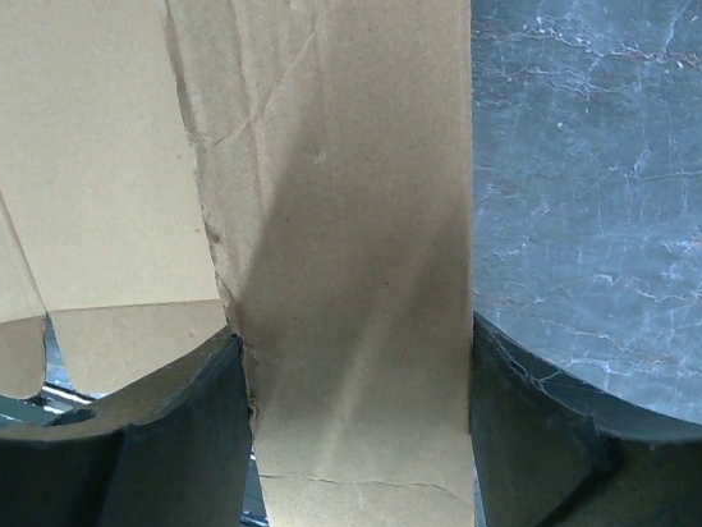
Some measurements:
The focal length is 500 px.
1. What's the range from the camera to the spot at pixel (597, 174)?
0.282 meters.
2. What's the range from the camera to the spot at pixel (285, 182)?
0.105 meters.
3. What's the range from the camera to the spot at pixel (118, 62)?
0.262 meters.
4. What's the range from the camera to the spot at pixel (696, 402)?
0.340 meters.
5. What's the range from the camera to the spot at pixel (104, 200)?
0.290 meters.
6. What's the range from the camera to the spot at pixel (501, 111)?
0.272 meters.
